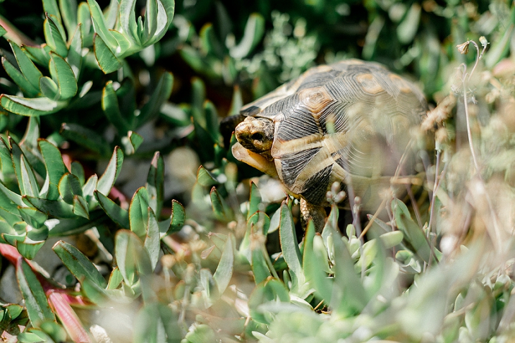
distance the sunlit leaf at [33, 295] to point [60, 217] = 2.6 inches
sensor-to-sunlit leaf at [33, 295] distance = 16.4 inches
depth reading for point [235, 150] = 19.5 inches
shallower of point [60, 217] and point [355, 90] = point [60, 217]
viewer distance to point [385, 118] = 19.2 inches
